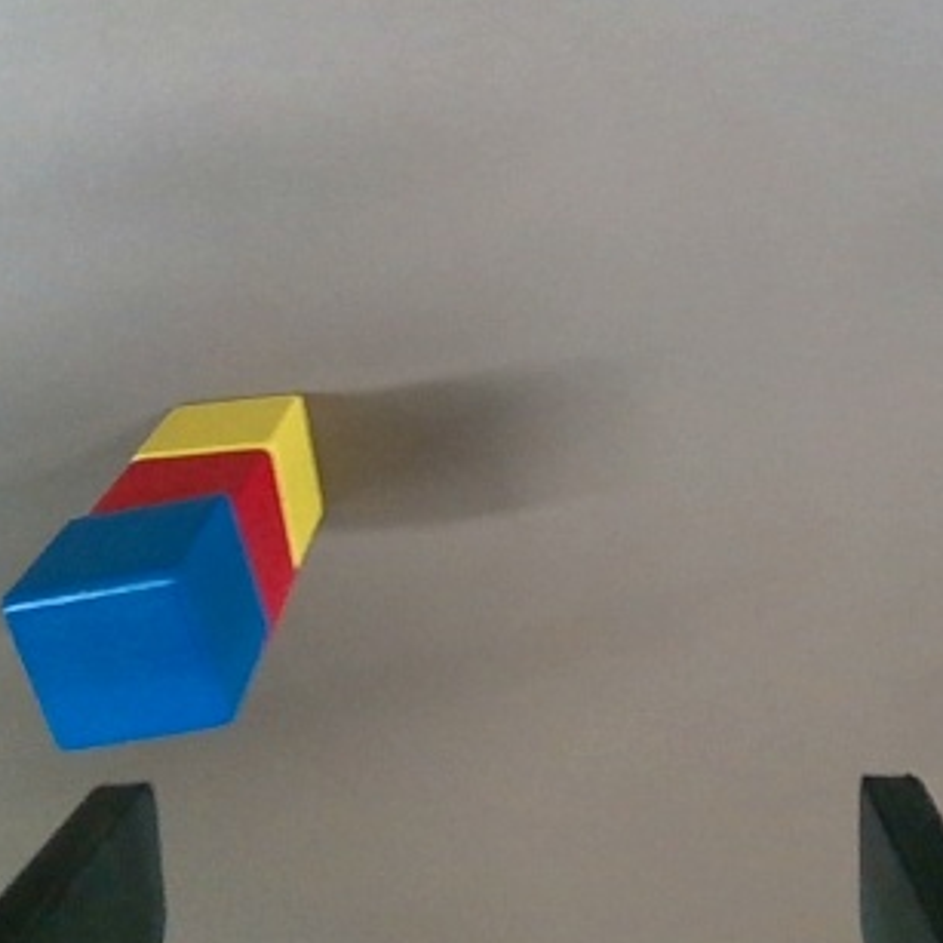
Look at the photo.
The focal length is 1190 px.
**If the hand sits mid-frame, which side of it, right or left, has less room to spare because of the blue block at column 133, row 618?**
Left.

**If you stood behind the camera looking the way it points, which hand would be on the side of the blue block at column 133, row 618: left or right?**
Left.

